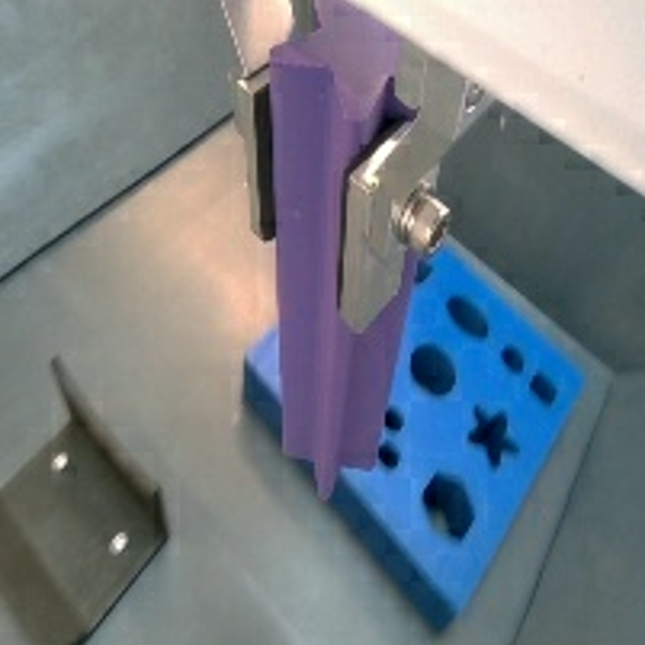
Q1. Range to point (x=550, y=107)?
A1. about 7.0 centimetres

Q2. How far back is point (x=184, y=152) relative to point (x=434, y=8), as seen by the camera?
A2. about 53.8 centimetres

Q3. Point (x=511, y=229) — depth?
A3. about 57.2 centimetres

